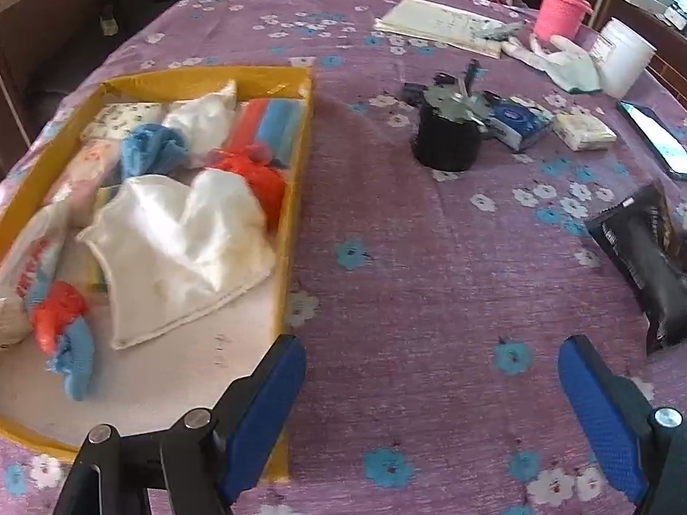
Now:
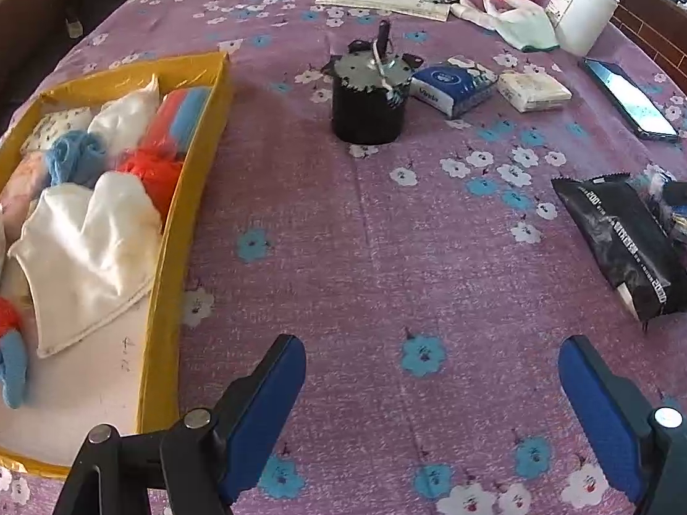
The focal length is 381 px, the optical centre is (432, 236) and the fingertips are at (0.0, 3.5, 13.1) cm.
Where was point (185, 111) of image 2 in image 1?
[270, 120]
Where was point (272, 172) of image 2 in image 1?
[362, 188]
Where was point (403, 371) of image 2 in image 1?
[497, 370]
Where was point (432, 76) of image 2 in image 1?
[502, 112]
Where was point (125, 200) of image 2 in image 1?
[233, 198]
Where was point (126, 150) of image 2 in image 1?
[216, 149]
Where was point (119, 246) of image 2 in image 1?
[225, 242]
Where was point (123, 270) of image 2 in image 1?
[225, 266]
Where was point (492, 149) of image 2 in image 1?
[554, 183]
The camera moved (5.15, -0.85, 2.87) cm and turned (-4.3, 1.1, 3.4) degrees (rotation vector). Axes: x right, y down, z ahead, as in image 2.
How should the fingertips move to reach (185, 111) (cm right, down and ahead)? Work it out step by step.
In image 1: (270, 120)
Lens distortion: too large to triangulate
Depth by eye ≈ 24.1 cm
Right of the camera ≈ -19.5 cm
Down from the camera ≈ -9.8 cm
Offset = (right, down, depth) - fingertips = (-19.5, -9.8, 24.1) - (0.0, 3.5, 13.1) = (-19.5, -13.3, 11.0) cm
Between the fingers? no
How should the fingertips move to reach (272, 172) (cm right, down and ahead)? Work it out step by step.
In image 1: (362, 188)
Lens distortion: too large to triangulate
Depth by eye ≈ 24.4 cm
Right of the camera ≈ -11.1 cm
Down from the camera ≈ -4.4 cm
Offset = (right, down, depth) - fingertips = (-11.1, -4.4, 24.4) - (0.0, 3.5, 13.1) = (-11.1, -7.9, 11.3) cm
Between the fingers? no
